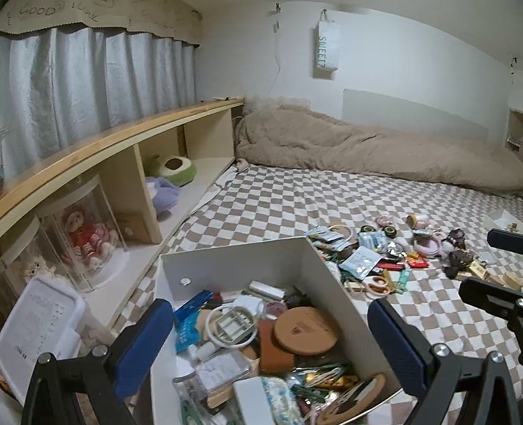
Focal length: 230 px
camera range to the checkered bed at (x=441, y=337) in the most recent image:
305 millimetres
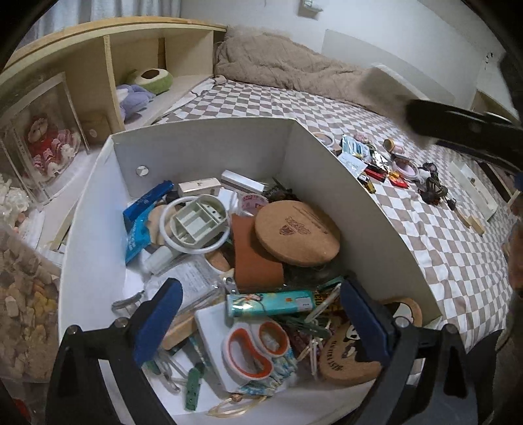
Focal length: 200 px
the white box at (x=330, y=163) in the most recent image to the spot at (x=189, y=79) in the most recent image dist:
837 millimetres
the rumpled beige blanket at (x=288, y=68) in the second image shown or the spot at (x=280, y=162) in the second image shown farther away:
the rumpled beige blanket at (x=288, y=68) in the second image shown
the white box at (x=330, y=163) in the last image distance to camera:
219 millimetres
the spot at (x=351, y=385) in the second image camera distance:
99 millimetres
